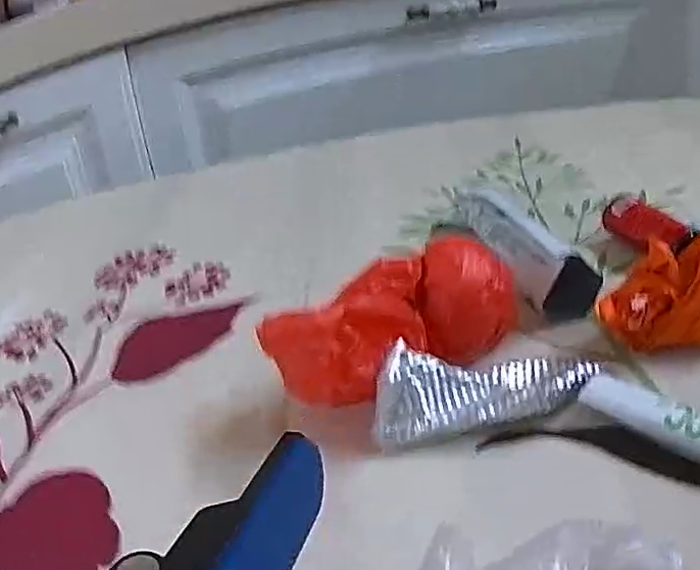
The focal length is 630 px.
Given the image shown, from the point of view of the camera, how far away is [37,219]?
532 millimetres

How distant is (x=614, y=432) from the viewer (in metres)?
0.18

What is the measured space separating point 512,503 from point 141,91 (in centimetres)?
63.5

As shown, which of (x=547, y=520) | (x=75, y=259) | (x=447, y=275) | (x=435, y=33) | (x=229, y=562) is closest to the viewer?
(x=229, y=562)

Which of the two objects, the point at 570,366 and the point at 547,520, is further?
the point at 570,366

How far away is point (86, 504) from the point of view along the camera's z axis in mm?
208

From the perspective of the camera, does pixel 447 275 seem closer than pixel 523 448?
No

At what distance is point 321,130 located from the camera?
2.437 ft

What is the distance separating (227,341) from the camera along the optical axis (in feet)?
0.93

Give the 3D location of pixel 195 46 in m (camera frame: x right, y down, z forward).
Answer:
(-0.187, -0.259, 0.658)

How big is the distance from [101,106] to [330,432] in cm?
56.7

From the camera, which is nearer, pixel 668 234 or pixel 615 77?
pixel 668 234

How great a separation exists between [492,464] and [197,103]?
23.98 inches

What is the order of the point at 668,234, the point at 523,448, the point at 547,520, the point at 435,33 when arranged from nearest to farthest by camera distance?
1. the point at 547,520
2. the point at 523,448
3. the point at 668,234
4. the point at 435,33

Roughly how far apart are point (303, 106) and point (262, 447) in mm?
574

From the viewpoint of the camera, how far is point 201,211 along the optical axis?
17.41 inches

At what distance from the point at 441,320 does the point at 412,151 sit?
0.28m

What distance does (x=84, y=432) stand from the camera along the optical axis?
24.5 cm

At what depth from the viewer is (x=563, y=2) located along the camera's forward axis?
75.3 cm

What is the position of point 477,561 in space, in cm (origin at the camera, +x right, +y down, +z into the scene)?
(3.1, 7.5, 15.6)

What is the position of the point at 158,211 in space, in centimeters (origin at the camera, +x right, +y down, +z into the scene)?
(-15.0, -5.3, 46.5)

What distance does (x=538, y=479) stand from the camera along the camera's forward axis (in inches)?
6.93

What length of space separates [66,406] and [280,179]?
0.26 m
